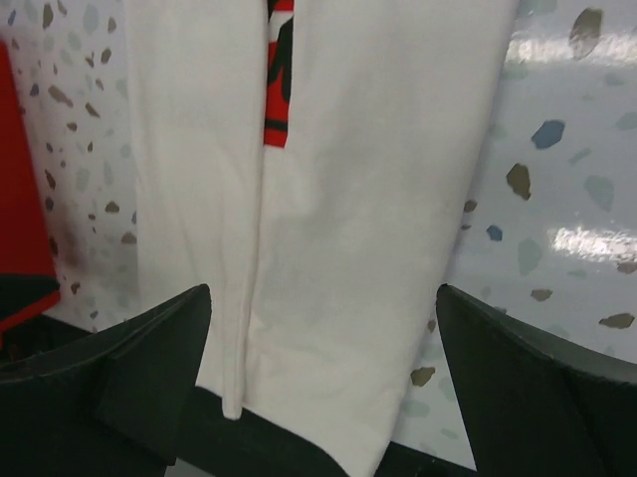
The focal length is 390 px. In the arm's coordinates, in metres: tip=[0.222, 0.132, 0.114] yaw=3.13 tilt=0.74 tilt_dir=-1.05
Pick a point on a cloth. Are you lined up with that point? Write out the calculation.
Cloth: pixel (317, 233)
Spot straight below the gripper: (395, 234)
Gap right in the image: about -0.054 m
Gap up in the image: about -0.005 m
Image right, in the arm's axes = (cos(yaw), sin(yaw)) = (cos(3.13), sin(3.13)) = (-1.000, 0.012)
Image up, in the arm's axes = (-sin(yaw), cos(yaw)) = (-0.012, -1.000)
Move = gap right * image right + gap up * image up = -0.054 * (-1.000, 0.012) + (-0.005) * (-0.012, -1.000) = (0.054, 0.004) m
Target = tip + move = (0.222, 0.132) + (0.054, 0.004) = (0.276, 0.136) m
Distance to move = sqrt(0.054^2 + 0.004^2) = 0.054 m
Lined up (within 0.02 m)? 0.054 >= 0.02, so no
